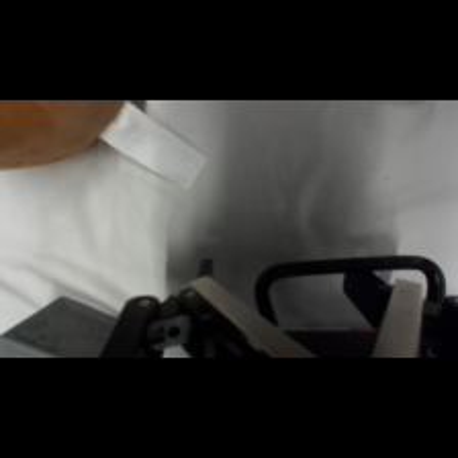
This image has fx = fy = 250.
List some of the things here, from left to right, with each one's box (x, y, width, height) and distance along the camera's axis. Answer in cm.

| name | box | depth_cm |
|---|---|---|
| orange round object | [0, 100, 125, 70] | 10.6 |
| gray box | [0, 299, 117, 59] | 15.3 |
| white rectangular block | [100, 102, 107, 86] | 14.5 |

